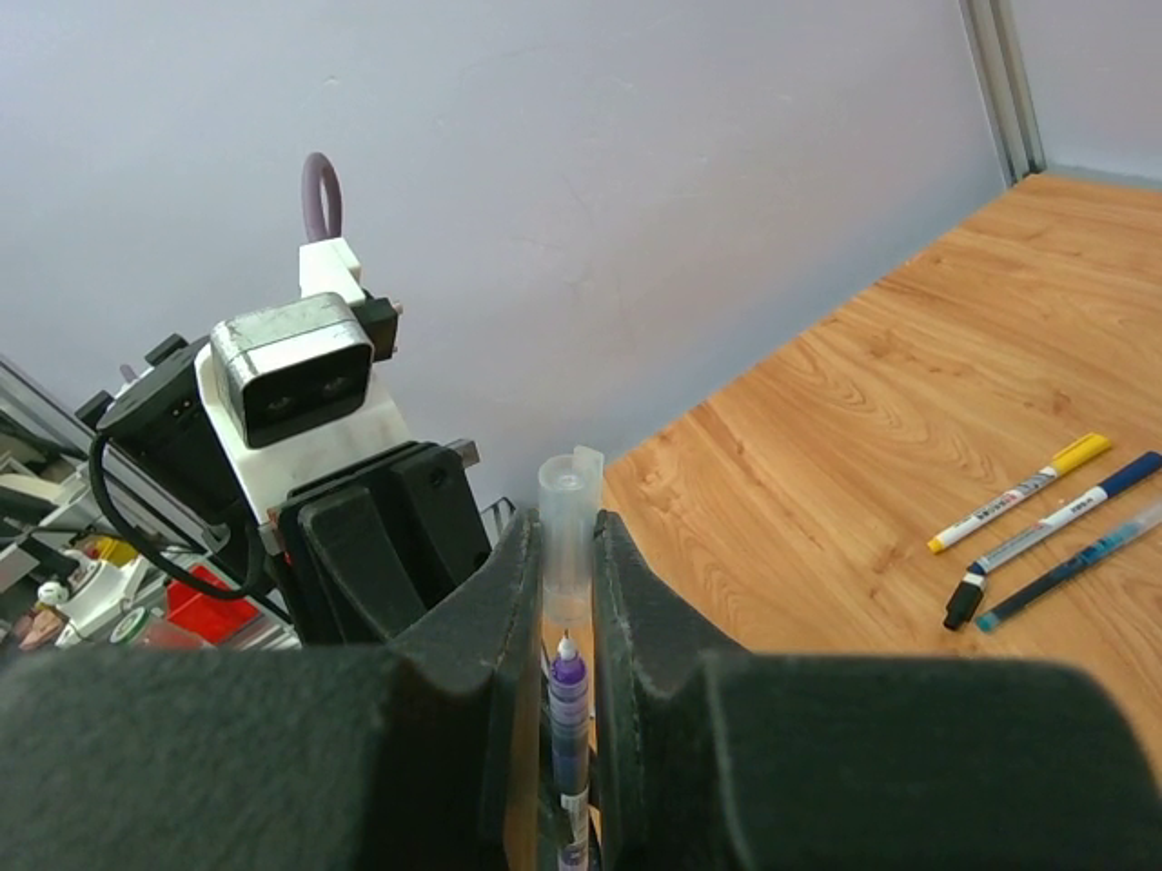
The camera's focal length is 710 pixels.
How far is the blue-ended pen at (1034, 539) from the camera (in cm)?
47.7
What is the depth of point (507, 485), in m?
0.87
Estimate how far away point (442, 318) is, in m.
0.76
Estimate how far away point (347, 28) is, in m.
0.62
